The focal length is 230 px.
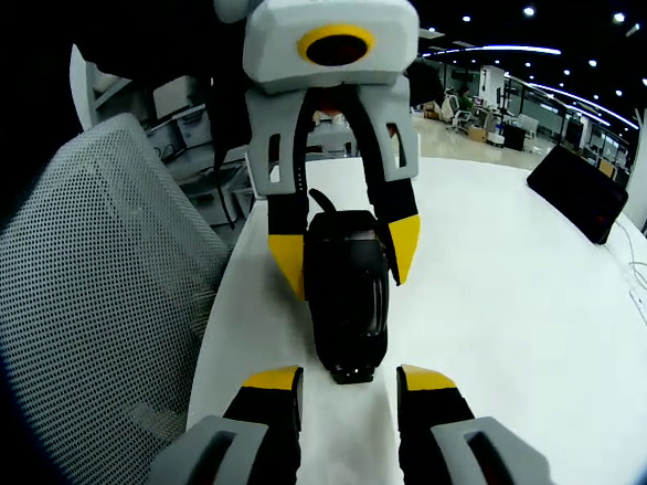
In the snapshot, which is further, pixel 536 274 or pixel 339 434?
pixel 536 274

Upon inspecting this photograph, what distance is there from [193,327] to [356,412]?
0.164m

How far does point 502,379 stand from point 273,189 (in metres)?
0.206

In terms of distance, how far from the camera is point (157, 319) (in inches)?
6.11

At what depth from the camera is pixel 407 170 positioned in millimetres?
128

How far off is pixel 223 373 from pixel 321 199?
0.818 feet

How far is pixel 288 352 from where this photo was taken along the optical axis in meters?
0.158

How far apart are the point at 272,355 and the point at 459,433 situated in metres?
0.142

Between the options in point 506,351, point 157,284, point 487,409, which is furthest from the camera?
point 157,284

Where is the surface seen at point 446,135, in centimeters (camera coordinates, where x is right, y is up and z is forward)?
(217.3, 199.6, 352.0)

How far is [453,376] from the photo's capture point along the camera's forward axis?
12.7cm

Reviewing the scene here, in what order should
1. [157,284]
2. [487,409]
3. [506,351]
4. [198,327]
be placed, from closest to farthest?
1. [487,409]
2. [506,351]
3. [157,284]
4. [198,327]

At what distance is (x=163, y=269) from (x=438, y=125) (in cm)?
530.4

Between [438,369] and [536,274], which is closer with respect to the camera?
[438,369]

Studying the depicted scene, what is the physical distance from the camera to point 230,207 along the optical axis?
4.322ft

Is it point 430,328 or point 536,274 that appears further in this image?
point 536,274

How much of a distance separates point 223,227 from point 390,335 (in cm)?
140.1

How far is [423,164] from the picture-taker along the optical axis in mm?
435

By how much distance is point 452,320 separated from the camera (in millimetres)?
163

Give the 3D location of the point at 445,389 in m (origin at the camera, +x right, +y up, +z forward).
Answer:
(0.048, -0.058, 0.070)

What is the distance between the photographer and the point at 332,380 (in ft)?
0.454

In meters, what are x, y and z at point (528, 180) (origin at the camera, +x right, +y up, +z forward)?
(0.446, 0.150, 0.359)

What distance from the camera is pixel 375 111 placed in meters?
0.115
